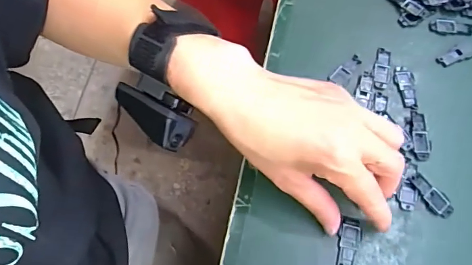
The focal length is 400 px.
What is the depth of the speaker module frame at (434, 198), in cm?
31.5
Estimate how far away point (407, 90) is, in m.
0.347
